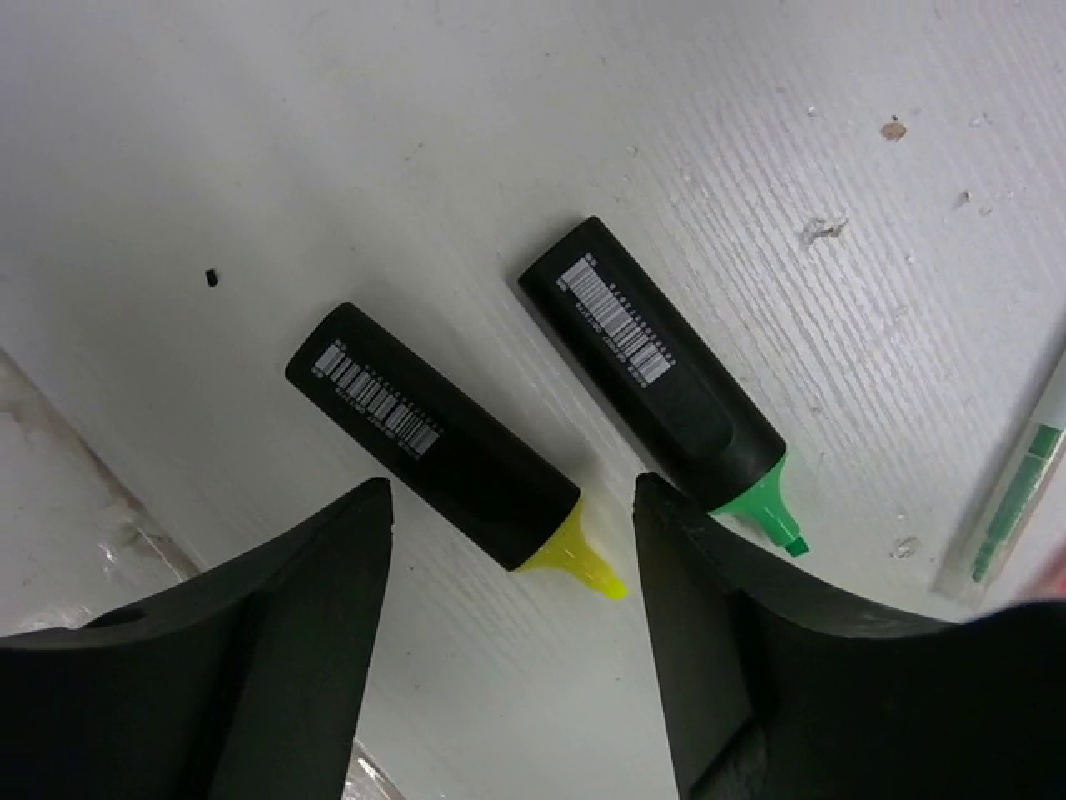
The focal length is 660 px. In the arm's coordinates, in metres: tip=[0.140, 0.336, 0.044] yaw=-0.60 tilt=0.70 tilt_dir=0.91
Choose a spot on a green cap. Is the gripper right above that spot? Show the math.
Green cap: at (760, 504)
Spot straight below the gripper: (512, 481)
Gap right in the picture ≈ 0.060 m
Gap up in the picture ≈ -0.008 m
Picture right, in the arm's axes = (cos(yaw), sin(yaw)) = (cos(-0.60), sin(-0.60)) = (0.825, -0.565)
Picture up, in the arm's axes = (-sin(yaw), cos(yaw)) = (0.565, 0.825)
Move = gap right × picture right + gap up × picture up = 0.060 × (0.825, -0.565) + (-0.008) × (0.565, 0.825) = (0.045, -0.040) m
Goal = tip + move = (0.140, 0.336) + (0.045, -0.040) = (0.185, 0.296) m
Distance to move = √(0.045² + (-0.040)²) = 0.060 m
Lined up (within 0.02 m)? 0.060 ≥ 0.02, so no
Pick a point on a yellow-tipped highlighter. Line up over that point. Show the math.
Yellow-tipped highlighter: at (397, 407)
Spot straight below the gripper: (512, 481)
Gap right in the picture ≈ -0.027 m
Gap up in the picture ≈ 0.018 m
Picture right, in the arm's axes = (cos(yaw), sin(yaw)) = (cos(-0.60), sin(-0.60)) = (0.825, -0.565)
Picture up, in the arm's axes = (-sin(yaw), cos(yaw)) = (0.565, 0.825)
Move = gap right × picture right + gap up × picture up = -0.027 × (0.825, -0.565) + 0.018 × (0.565, 0.825) = (-0.012, 0.030) m
Goal = tip + move = (0.140, 0.336) + (-0.012, 0.030) = (0.128, 0.366) m
Distance to move = √((-0.012)² + 0.030²) = 0.032 m
Lined up before the move (within 0.02 m)? 0.032 ≥ 0.02, so no
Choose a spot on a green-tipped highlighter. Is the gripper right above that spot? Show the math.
Green-tipped highlighter: at (675, 395)
Spot straight below the gripper: (512, 481)
Gap right in the picture ≈ 0.037 m
Gap up in the picture ≈ 0.020 m
Picture right, in the arm's axes = (cos(yaw), sin(yaw)) = (cos(-0.60), sin(-0.60)) = (0.825, -0.565)
Picture up, in the arm's axes = (-sin(yaw), cos(yaw)) = (0.565, 0.825)
Move = gap right × picture right + gap up × picture up = 0.037 × (0.825, -0.565) + 0.020 × (0.565, 0.825) = (0.042, -0.004) m
Goal = tip + move = (0.140, 0.336) + (0.042, -0.004) = (0.182, 0.332) m
Distance to move = √(0.042² + (-0.004)²) = 0.042 m
Lined up (within 0.02 m)? 0.042 ≥ 0.02, so no
